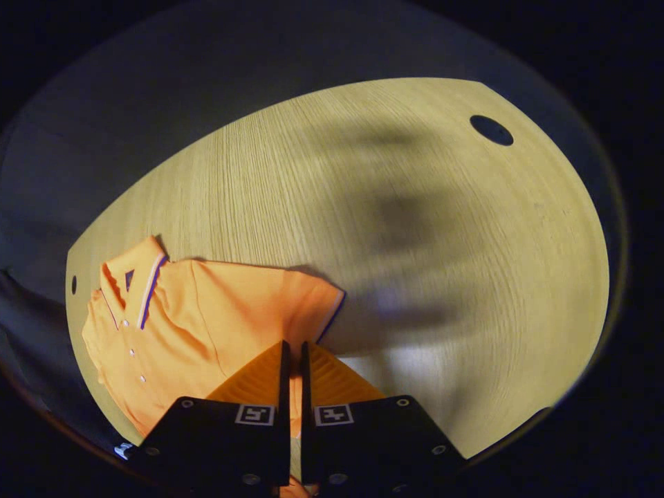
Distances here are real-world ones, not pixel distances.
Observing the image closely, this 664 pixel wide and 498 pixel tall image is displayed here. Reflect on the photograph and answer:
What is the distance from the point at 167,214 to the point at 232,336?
0.182m

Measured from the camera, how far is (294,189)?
0.591ft

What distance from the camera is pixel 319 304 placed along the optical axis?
5.88 inches

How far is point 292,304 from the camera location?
151 millimetres

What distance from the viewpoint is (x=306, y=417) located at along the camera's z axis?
0.065 m

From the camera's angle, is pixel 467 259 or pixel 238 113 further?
pixel 238 113

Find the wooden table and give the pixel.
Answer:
[436, 227]

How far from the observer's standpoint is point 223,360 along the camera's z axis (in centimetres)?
14.7

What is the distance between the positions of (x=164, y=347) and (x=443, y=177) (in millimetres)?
314

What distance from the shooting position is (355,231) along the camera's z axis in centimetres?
16.1

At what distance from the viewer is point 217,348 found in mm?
151

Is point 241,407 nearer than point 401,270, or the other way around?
point 241,407

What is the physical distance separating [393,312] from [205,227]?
0.185 meters

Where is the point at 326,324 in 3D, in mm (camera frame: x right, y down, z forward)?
(-2, 59, 146)

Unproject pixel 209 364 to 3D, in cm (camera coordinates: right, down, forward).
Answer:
(-10.0, 11.4, 14.6)

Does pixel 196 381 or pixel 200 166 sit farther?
pixel 200 166

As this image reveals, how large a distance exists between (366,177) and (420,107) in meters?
0.133

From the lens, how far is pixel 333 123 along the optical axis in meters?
0.194
